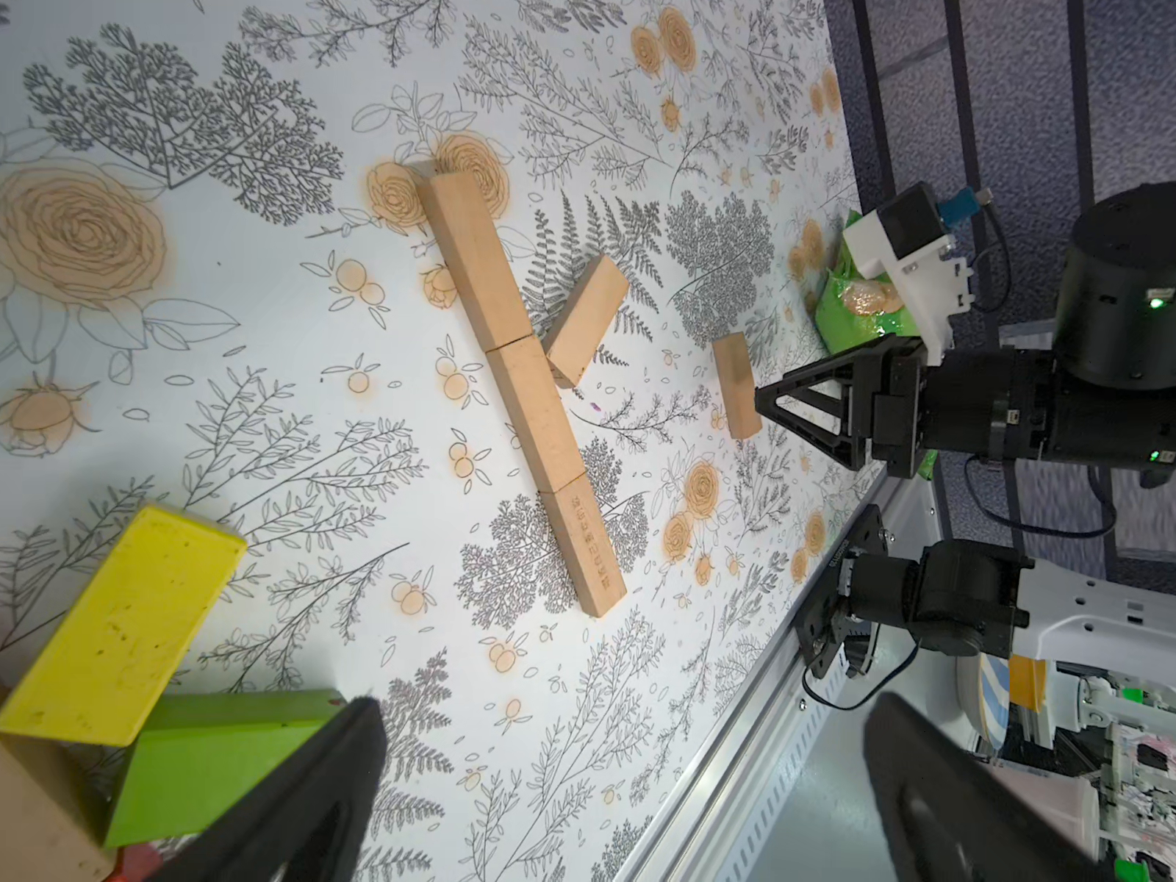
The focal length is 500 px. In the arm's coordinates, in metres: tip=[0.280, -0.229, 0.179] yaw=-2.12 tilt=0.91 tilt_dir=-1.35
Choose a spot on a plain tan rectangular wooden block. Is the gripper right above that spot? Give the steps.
Plain tan rectangular wooden block: at (450, 197)
Where the gripper would land: (366, 600)
Error right in the picture ~ 0.020 m
Error up in the picture ~ 0.167 m
Picture right, in the arm's axes = (cos(yaw), sin(yaw)) = (cos(-2.12), sin(-2.12)) = (-0.522, -0.853)
Picture up, in the arm's axes = (-sin(yaw), cos(yaw)) = (0.853, -0.522)
Move = error right * picture right + error up * picture up = 0.020 * (-0.522, -0.853) + 0.167 * (0.853, -0.522) = (0.132, -0.104) m
New position = tip + move = (0.280, -0.229) + (0.132, -0.104) = (0.412, -0.333) m
Length of the move = sqrt(0.132**2 + (-0.104)**2) = 0.168 m
Lined up (within 0.02 m)? 0.168 >= 0.02, so no
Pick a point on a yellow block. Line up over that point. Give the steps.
Yellow block: at (92, 684)
Where the gripper would land: (366, 600)
Error right in the picture ~ -0.078 m
Error up in the picture ~ -0.007 m
Picture right, in the arm's axes = (cos(yaw), sin(yaw)) = (cos(-2.12), sin(-2.12)) = (-0.522, -0.853)
Picture up, in the arm's axes = (-sin(yaw), cos(yaw)) = (0.853, -0.522)
Move = error right * picture right + error up * picture up = -0.078 * (-0.522, -0.853) + (-0.007) * (0.853, -0.522) = (0.035, 0.070) m
New position = tip + move = (0.280, -0.229) + (0.035, 0.070) = (0.315, -0.159) m
Length of the move = sqrt(0.035**2 + 0.070**2) = 0.078 m
Already lined up (within 0.02 m)? 0.078 >= 0.02, so no
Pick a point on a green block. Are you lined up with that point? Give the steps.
Green block: at (210, 742)
Where the gripper would land: (366, 600)
Error right in the picture ~ -0.051 m
Error up in the picture ~ -0.029 m
Picture right, in the arm's axes = (cos(yaw), sin(yaw)) = (cos(-2.12), sin(-2.12)) = (-0.522, -0.853)
Picture up, in the arm's axes = (-sin(yaw), cos(yaw)) = (0.853, -0.522)
Move = error right * picture right + error up * picture up = -0.051 * (-0.522, -0.853) + (-0.029) * (0.853, -0.522) = (0.002, 0.059) m
New position = tip + move = (0.280, -0.229) + (0.002, 0.059) = (0.282, -0.170) m
Length of the move = sqrt(0.002**2 + 0.059**2) = 0.059 m
Lined up (within 0.02 m)? 0.059 >= 0.02, so no
